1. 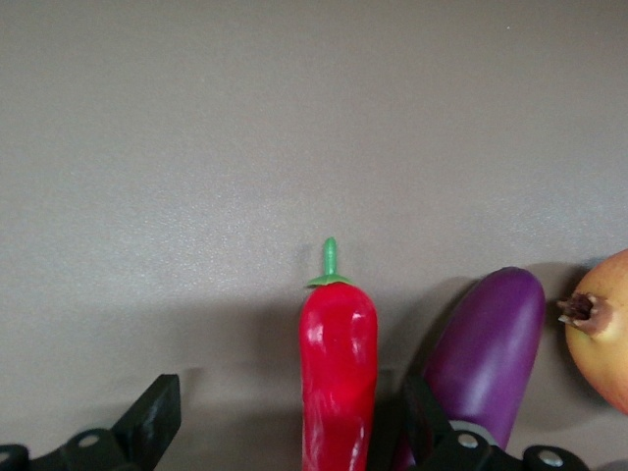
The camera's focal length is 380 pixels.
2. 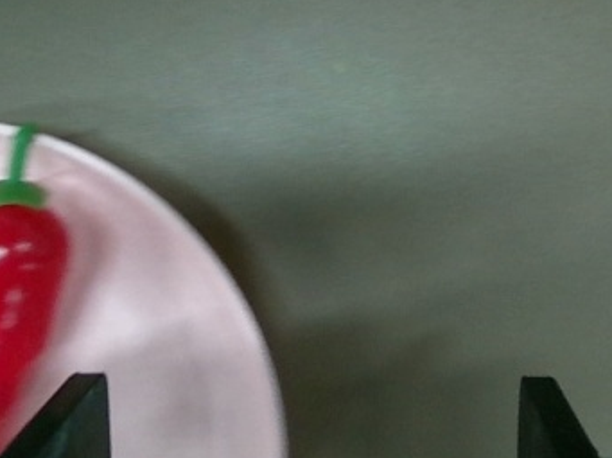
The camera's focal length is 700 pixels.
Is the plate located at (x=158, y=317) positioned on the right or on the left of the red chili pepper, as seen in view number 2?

right

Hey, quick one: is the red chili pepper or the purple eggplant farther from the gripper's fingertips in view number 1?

purple eggplant

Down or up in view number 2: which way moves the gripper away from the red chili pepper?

down

